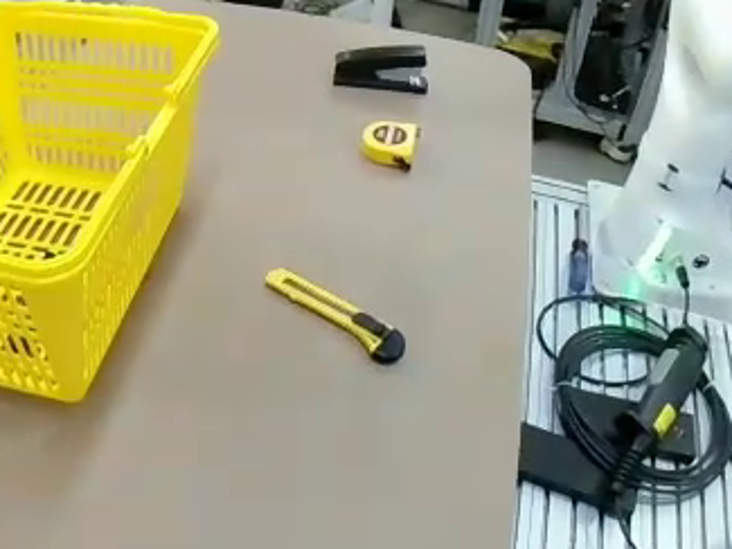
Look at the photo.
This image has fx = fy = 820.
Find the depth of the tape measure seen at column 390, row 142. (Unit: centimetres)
89.6 centimetres
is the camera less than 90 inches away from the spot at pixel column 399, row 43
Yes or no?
Yes
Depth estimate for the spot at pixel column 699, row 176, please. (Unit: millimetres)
933 millimetres
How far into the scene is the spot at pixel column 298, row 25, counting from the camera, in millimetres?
1125 millimetres
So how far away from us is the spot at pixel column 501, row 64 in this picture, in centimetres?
111.5 centimetres
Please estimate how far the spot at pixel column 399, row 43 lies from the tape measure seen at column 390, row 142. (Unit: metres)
0.287 metres
